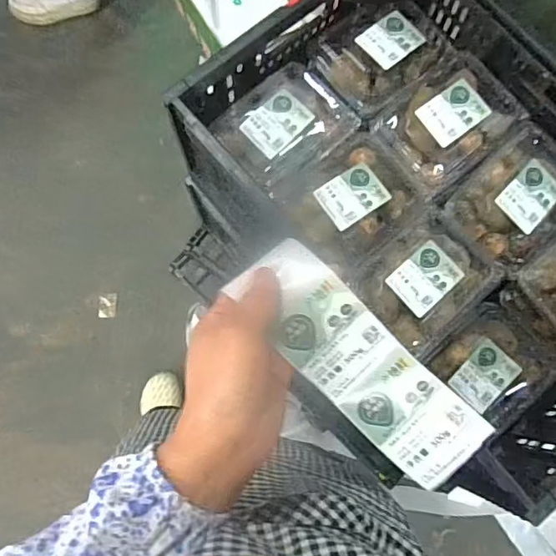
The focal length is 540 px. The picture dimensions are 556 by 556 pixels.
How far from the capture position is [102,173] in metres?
1.459

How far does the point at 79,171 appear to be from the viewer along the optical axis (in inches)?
58.16

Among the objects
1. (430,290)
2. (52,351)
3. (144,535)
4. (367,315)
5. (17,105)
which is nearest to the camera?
(144,535)

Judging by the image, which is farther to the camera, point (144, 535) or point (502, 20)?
point (502, 20)

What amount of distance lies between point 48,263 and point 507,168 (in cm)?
117.2

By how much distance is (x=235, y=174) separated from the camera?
0.601 metres

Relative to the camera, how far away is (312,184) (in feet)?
2.234

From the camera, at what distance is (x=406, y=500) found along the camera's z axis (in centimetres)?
127.0

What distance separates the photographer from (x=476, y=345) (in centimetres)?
70.5

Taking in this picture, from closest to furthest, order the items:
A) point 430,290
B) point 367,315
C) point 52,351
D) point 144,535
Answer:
point 144,535
point 367,315
point 430,290
point 52,351

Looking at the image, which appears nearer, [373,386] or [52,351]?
[373,386]

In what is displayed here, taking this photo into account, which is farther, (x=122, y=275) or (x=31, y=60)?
(x=31, y=60)

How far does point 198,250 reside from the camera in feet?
3.492

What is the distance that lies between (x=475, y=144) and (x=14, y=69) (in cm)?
137.0

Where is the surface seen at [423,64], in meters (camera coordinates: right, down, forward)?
(0.204, -0.299, 0.753)

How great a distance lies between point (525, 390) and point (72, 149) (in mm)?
1294

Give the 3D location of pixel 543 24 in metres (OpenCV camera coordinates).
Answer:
(0.897, -0.857, 1.815)

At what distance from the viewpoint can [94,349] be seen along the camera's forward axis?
1349mm

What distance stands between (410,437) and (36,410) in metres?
1.172

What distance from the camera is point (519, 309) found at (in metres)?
0.738

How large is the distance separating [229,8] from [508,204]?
0.652 meters

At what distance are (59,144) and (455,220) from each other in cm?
120.7

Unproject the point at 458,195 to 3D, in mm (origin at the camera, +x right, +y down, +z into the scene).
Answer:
(234, -107, 696)
